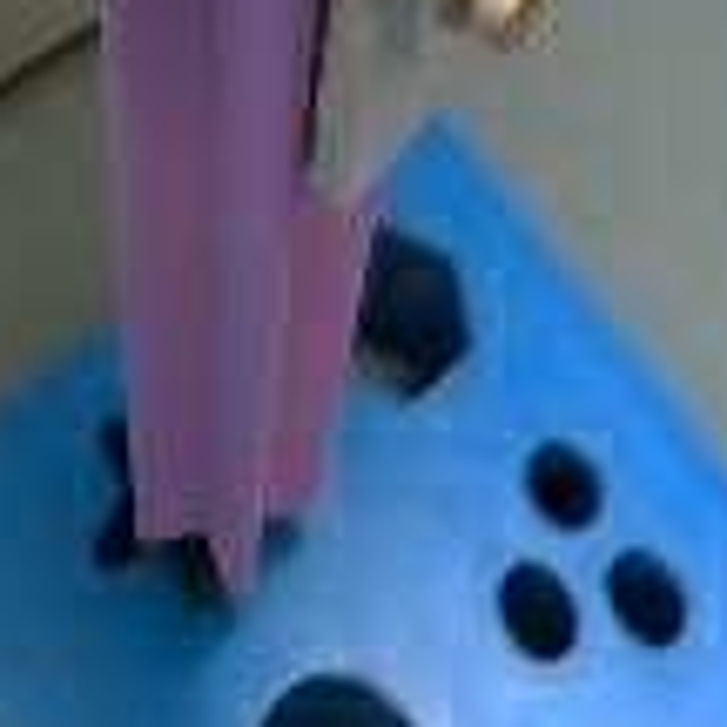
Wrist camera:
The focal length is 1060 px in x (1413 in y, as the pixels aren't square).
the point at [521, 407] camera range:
28.5 cm
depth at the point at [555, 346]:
29.4 cm
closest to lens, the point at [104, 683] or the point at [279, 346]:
the point at [279, 346]
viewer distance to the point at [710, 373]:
35.8 cm
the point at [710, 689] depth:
26.5 cm
